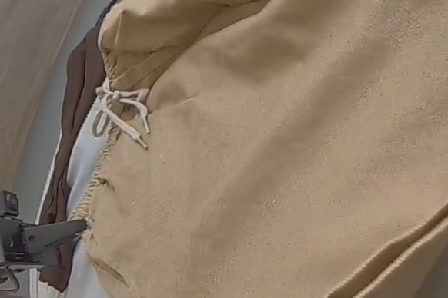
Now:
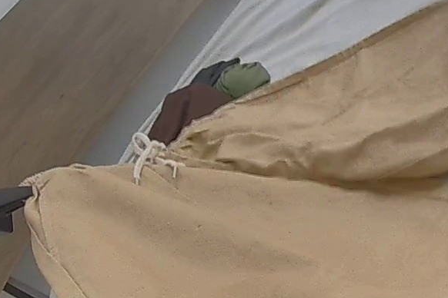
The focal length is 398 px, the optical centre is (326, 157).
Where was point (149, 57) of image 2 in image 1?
[66, 25]
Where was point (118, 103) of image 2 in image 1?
[45, 82]
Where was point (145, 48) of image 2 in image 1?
[58, 16]
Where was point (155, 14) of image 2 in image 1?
out of view
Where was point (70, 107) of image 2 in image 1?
out of view
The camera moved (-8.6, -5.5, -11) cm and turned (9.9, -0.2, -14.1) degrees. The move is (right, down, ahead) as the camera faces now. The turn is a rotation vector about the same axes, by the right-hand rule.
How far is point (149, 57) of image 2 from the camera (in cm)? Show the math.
In image 1: (66, 25)
Lens distortion: too large to triangulate
Estimated depth: about 108.7 cm
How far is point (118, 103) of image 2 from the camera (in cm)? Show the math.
In image 1: (45, 82)
Lens distortion: too large to triangulate
Estimated depth: about 101.8 cm
